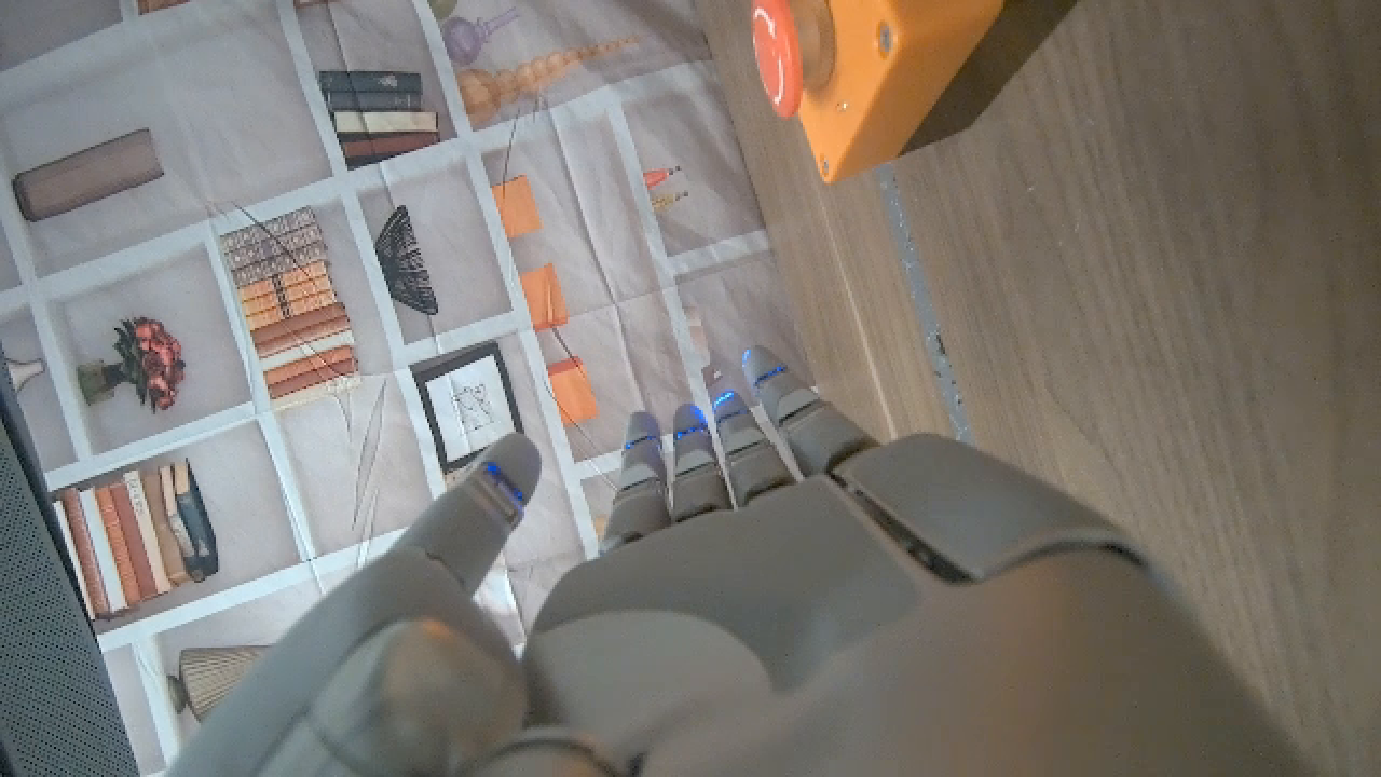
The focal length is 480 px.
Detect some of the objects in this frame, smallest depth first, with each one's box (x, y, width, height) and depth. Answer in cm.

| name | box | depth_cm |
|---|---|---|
| orange emergency stop button | [753, 0, 52, 119] | 16.1 |
| bookshelf print curtain | [0, 0, 809, 773] | 52.1 |

